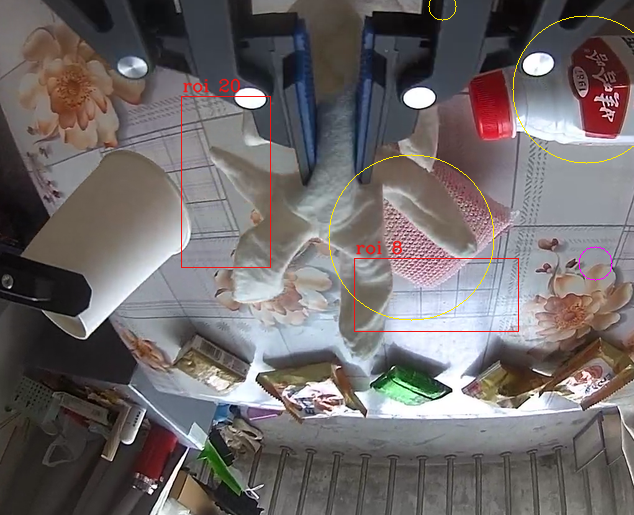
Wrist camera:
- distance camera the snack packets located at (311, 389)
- The depth is 39.8 centimeters.
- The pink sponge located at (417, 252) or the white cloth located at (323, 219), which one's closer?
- the white cloth
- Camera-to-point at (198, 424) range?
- Approximately 95.9 centimeters.
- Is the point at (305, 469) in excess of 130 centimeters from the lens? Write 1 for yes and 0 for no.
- 1
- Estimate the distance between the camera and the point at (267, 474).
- The depth is 179.7 centimeters.
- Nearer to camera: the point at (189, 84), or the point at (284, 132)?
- It's the point at (284, 132).
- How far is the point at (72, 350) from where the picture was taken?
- Somewhere near 88.4 centimeters.
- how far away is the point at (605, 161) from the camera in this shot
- Depth: 19.4 centimeters.
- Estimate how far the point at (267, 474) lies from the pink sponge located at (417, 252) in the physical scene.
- Looks like 197.6 centimeters.
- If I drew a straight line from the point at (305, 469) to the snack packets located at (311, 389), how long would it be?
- Close to 170.2 centimeters.
